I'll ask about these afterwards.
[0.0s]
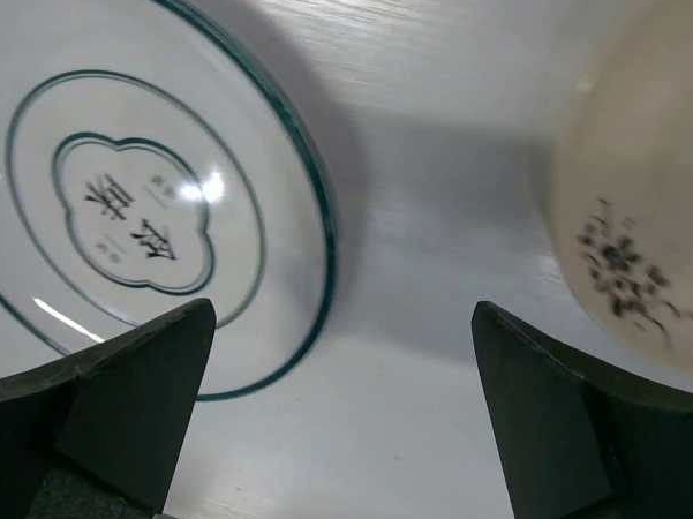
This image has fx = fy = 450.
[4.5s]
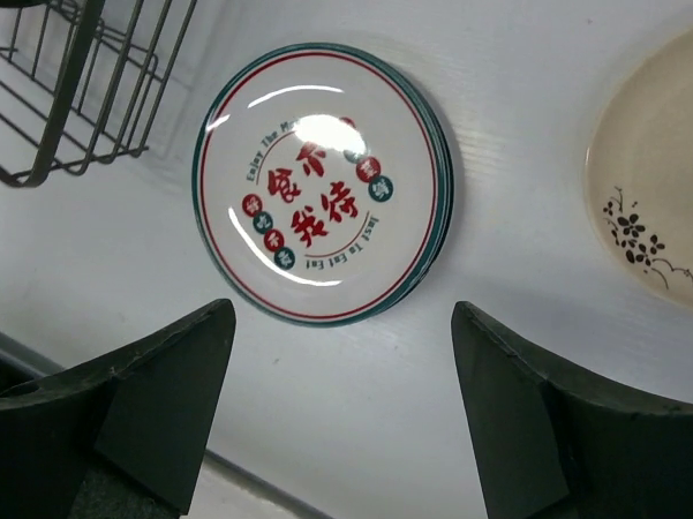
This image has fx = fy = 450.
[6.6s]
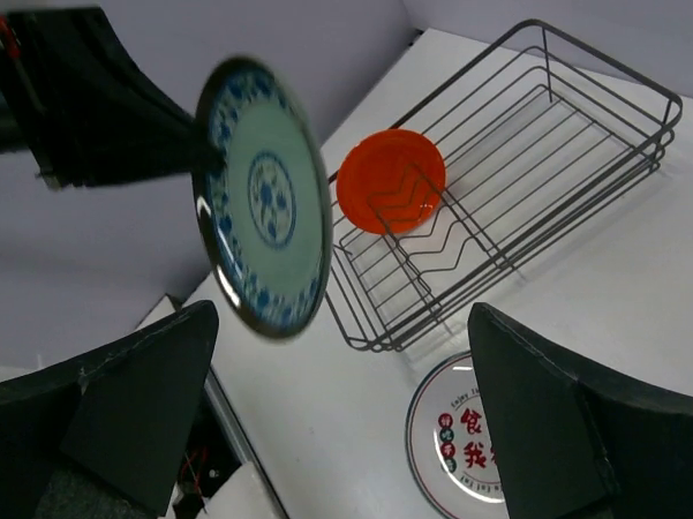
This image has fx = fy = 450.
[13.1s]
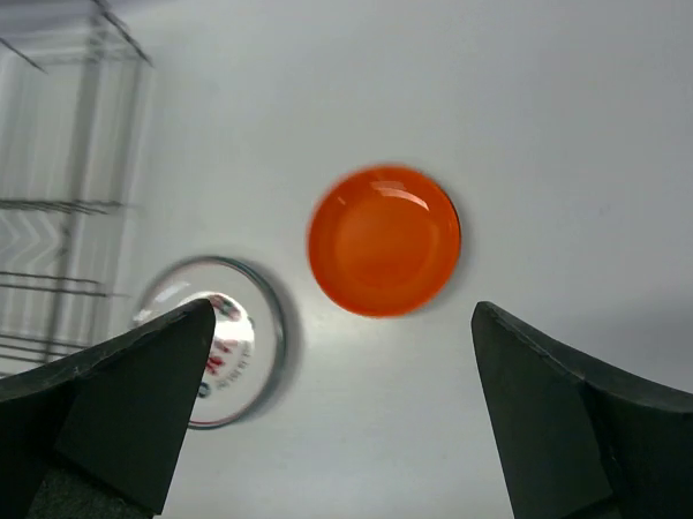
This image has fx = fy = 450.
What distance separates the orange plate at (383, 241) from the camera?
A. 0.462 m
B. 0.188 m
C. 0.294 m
A
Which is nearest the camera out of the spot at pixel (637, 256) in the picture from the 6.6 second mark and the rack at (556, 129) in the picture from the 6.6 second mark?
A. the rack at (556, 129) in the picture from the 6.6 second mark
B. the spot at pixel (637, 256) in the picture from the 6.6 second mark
B
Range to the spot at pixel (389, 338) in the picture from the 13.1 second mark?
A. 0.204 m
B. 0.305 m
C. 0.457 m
C
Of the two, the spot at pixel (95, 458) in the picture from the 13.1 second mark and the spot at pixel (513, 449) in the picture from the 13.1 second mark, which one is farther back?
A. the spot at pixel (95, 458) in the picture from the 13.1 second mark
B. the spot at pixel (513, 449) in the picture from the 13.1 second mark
B
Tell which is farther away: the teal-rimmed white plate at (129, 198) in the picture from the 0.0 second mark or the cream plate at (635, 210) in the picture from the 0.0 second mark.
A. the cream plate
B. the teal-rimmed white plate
B
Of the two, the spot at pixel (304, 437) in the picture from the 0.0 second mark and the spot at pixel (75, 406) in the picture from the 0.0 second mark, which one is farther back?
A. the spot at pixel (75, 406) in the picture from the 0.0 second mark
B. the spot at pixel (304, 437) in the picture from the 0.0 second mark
B
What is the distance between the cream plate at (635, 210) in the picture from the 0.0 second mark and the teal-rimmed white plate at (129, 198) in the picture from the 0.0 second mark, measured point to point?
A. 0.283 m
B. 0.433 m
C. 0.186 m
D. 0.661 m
C
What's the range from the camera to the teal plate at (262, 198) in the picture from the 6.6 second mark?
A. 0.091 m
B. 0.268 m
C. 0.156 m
B
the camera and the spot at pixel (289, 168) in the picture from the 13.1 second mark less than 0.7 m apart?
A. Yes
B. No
A
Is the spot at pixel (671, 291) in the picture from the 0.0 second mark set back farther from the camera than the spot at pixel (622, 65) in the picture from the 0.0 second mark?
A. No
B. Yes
B
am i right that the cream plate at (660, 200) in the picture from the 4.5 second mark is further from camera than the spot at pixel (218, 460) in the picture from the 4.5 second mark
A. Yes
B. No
B
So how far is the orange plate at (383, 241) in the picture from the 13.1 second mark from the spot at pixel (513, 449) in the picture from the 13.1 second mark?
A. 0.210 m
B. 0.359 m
B
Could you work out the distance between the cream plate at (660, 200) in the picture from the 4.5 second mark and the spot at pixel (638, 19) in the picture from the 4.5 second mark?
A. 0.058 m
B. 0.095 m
B
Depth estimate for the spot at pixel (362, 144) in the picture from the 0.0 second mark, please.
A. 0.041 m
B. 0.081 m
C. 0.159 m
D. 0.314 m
C
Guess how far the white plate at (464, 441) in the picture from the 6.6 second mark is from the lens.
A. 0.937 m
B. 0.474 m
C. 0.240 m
B
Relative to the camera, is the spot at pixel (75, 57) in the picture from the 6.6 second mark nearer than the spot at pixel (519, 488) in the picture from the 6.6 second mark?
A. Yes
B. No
B
